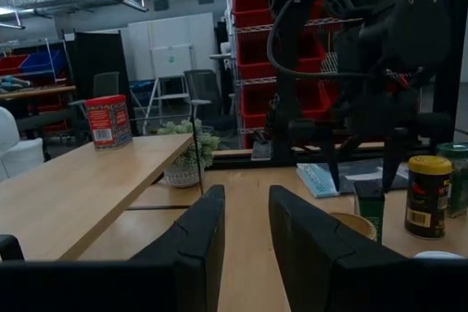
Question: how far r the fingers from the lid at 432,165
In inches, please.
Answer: 14.9

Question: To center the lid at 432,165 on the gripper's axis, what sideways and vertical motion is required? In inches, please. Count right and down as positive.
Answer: [10.2, 3.8]

